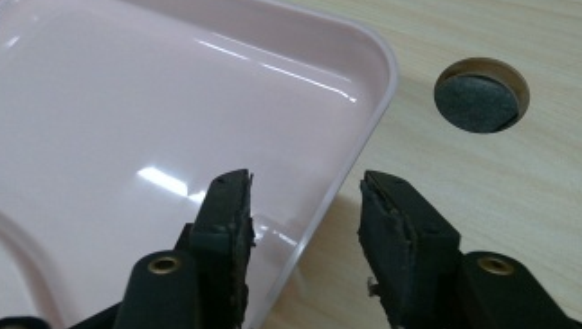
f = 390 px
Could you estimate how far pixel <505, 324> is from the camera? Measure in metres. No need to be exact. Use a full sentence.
The camera sees pixel <505, 324> at a depth of 0.06 m.
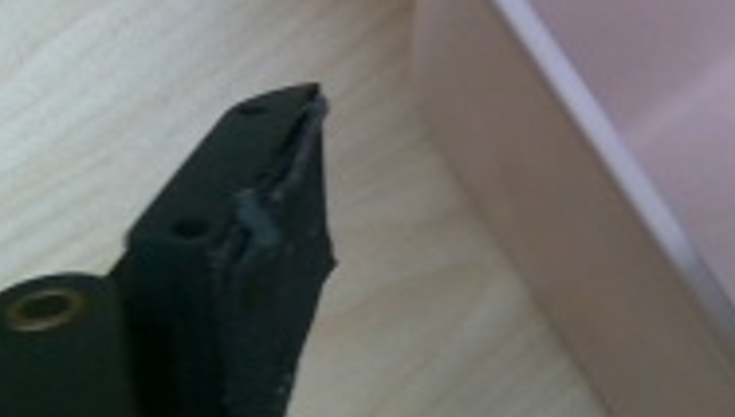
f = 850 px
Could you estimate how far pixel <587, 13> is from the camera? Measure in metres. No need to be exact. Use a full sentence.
The camera sees pixel <587, 13> at a depth of 0.21 m.
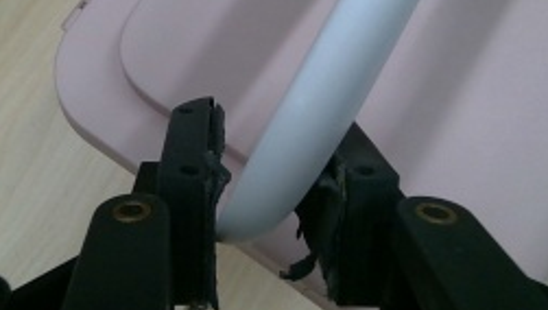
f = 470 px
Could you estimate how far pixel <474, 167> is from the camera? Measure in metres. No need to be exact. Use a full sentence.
The camera sees pixel <474, 167> at a depth of 0.12 m.
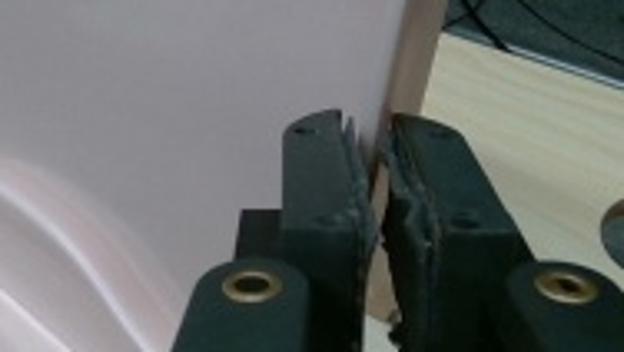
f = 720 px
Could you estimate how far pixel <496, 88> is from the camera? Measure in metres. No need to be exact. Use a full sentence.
The camera sees pixel <496, 88> at a depth of 0.40 m.
